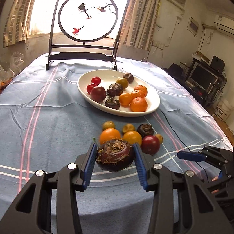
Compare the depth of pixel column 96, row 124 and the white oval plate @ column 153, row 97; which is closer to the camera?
Pixel column 96, row 124.
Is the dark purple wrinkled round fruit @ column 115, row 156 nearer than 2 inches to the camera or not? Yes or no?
No.
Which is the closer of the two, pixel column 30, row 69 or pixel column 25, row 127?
Pixel column 25, row 127.
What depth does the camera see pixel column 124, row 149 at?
About 4.0 inches.
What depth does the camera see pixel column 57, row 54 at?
About 17.1 inches.
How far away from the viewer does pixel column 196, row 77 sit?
About 51.4 inches.
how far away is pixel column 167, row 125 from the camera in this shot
About 11.7 inches.
